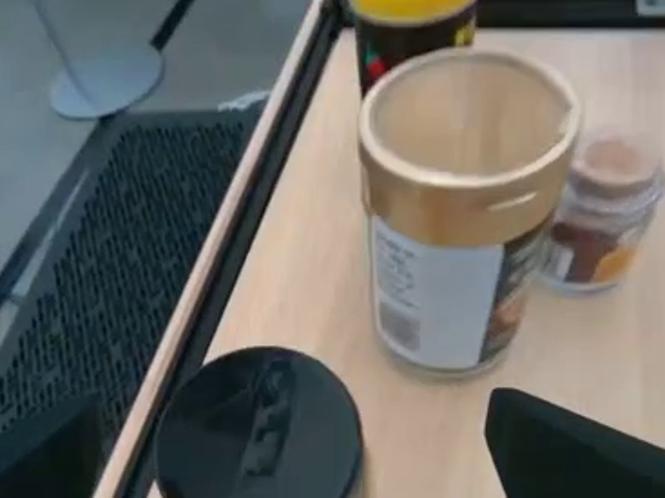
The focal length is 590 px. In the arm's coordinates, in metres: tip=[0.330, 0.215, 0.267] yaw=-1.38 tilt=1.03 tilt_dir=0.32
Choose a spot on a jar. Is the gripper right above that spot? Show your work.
Jar: pixel (265, 477)
Spot straight below the gripper: (312, 439)
Error right in the image ≈ -0.010 m
Error up in the image ≈ -0.007 m
Image right, in the arm's axes = (cos(yaw), sin(yaw)) = (cos(-1.38), sin(-1.38)) = (0.190, -0.982)
Image up, in the arm's axes = (-sin(yaw), cos(yaw)) = (0.982, 0.190)
Move = error right × image right + error up × image up = -0.010 × (0.190, -0.982) + (-0.007) × (0.982, 0.190) = (-0.009, 0.008) m
New position = tip + move = (0.330, 0.215) + (-0.009, 0.008) = (0.321, 0.223) m
Length of the move = √((-0.009)² + 0.008²) = 0.012 m
Lined up (within 0.02 m)? 0.012 < 0.02, so yes
